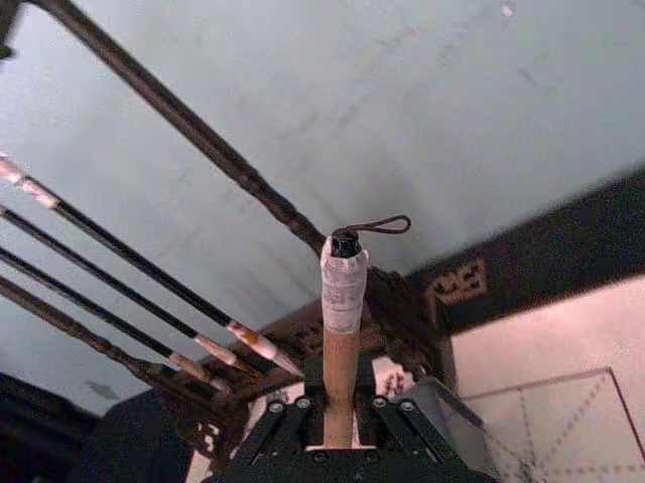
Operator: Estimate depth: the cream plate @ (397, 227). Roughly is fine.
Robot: no cream plate visible
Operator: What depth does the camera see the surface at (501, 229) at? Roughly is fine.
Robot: about 35 centimetres
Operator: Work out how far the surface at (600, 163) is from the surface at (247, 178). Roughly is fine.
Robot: about 26 centimetres
